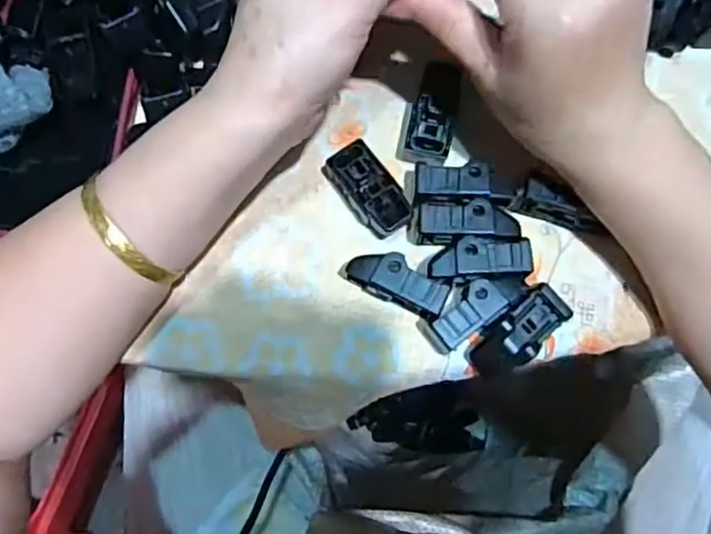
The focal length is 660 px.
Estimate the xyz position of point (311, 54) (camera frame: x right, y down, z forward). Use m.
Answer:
(-0.017, -0.079, 0.245)

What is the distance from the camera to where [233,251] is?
329mm

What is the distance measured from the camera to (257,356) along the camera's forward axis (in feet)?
1.03

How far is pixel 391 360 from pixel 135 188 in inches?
5.62

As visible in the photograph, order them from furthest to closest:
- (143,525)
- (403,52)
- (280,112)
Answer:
(143,525)
(403,52)
(280,112)

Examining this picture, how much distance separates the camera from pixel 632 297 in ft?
1.09

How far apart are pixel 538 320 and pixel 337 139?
0.14 m

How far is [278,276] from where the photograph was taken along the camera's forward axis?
12.87 inches

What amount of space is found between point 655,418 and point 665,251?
32.6 cm

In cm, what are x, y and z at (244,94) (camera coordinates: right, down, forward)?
(-4.2, -6.5, 24.7)

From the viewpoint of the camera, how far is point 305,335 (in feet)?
1.05

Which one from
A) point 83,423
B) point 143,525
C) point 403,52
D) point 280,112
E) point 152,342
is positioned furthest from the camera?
point 83,423

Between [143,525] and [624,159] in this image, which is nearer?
[624,159]

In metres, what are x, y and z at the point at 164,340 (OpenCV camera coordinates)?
(-0.093, 0.035, 0.316)

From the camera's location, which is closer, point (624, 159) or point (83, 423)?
point (624, 159)

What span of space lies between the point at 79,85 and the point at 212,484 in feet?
1.12

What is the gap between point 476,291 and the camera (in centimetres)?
30.7

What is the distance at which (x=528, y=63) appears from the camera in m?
0.25

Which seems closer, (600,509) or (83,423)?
(600,509)

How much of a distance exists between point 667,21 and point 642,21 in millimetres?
96

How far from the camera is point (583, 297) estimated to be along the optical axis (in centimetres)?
33.0

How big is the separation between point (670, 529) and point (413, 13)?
511 mm

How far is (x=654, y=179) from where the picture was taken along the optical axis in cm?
28.9
